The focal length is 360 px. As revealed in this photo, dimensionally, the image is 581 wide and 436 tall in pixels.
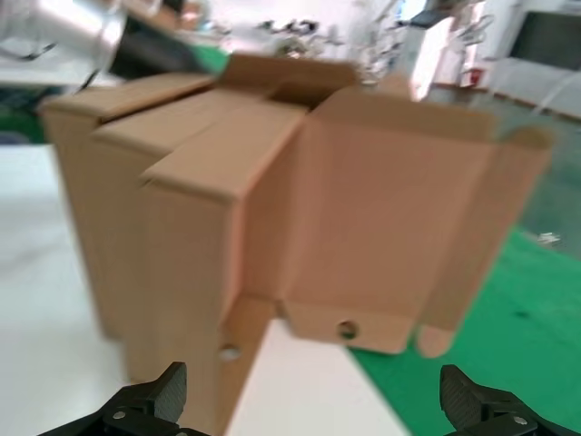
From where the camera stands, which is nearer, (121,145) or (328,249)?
(121,145)

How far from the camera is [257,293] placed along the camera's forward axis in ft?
1.47

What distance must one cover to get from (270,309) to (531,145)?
0.31 m

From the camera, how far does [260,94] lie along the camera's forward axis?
35.1 centimetres

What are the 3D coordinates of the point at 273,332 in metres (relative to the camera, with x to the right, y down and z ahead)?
(-0.021, 0.126, 0.396)

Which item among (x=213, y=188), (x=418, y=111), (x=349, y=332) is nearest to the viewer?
(x=213, y=188)

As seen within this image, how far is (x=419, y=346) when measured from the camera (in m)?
0.41

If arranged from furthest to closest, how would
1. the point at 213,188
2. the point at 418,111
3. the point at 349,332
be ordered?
the point at 349,332 > the point at 418,111 > the point at 213,188

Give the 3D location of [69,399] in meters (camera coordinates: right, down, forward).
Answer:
(-0.188, 0.151, 0.297)

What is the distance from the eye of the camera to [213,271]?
7.64 inches

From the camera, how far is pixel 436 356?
0.40 meters

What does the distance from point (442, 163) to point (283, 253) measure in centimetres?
19.4

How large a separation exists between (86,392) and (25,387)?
0.05 metres

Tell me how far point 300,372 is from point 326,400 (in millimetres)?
37

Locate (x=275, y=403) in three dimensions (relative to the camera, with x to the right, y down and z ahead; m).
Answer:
(-0.015, 0.168, 0.323)

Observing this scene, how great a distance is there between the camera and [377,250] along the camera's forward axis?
394 millimetres

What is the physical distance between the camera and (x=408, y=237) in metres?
0.38

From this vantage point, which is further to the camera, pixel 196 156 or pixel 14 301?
pixel 14 301

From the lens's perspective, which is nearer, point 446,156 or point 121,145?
point 121,145

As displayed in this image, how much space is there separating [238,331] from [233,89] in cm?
25.8

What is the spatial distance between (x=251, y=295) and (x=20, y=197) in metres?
0.38

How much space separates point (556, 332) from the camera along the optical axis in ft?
1.53

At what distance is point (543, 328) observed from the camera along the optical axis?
18.59 inches
